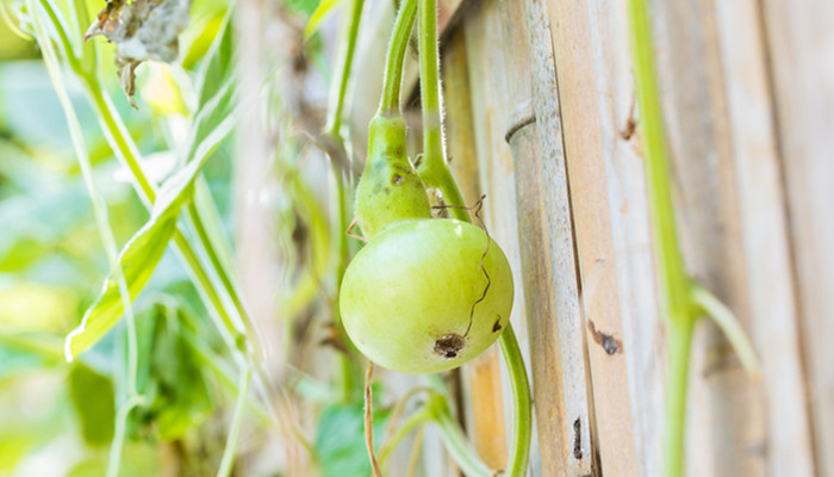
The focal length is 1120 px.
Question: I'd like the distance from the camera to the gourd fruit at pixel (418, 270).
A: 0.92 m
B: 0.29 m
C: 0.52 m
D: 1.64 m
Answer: C

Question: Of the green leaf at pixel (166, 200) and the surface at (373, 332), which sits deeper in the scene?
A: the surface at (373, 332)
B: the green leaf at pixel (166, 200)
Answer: B

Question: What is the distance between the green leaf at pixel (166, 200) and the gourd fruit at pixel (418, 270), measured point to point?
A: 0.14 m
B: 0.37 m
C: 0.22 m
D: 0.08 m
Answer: C

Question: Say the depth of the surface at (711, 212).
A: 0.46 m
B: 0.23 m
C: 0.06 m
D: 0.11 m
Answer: A

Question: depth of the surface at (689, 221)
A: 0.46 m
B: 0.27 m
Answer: A

